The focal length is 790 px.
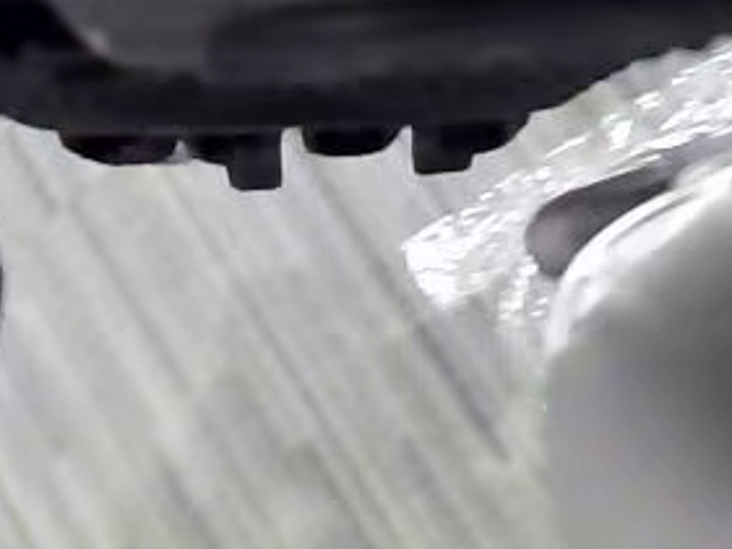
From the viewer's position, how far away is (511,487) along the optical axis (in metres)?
0.651

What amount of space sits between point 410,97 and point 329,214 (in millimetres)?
578

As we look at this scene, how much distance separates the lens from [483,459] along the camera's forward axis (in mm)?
652

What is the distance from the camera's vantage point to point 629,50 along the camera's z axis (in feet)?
0.203

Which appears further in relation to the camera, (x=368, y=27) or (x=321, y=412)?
(x=321, y=412)

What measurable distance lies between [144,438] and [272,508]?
13.3 centimetres

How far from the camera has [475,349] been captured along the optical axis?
0.644 m

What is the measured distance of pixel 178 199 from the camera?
0.667 m

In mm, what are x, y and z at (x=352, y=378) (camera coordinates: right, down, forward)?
(-11, 88, 659)

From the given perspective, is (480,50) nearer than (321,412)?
Yes

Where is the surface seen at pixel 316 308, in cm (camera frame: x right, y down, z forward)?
(-4.1, 3.0, 65.7)

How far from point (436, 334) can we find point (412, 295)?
3.6 cm

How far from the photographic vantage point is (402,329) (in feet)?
2.122

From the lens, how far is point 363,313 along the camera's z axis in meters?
0.652

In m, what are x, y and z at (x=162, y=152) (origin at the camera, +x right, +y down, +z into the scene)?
(-0.028, -0.017, 0.105)

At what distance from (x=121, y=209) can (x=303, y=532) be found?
328 mm

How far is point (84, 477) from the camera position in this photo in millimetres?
708

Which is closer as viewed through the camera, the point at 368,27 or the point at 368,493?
the point at 368,27

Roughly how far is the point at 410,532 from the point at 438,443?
0.268 feet

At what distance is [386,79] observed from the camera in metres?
0.066

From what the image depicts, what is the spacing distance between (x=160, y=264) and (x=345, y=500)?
0.261 meters
